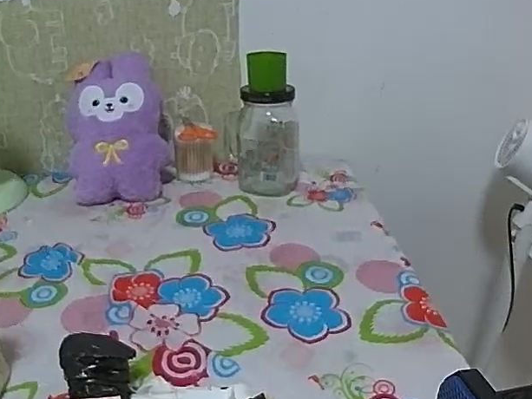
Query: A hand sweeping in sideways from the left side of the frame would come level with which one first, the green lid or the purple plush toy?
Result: The purple plush toy.
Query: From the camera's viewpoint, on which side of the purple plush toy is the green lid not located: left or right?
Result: Left.
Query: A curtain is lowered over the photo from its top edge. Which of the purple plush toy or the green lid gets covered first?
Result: The green lid.
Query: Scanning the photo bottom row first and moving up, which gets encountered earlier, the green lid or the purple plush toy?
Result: The purple plush toy.
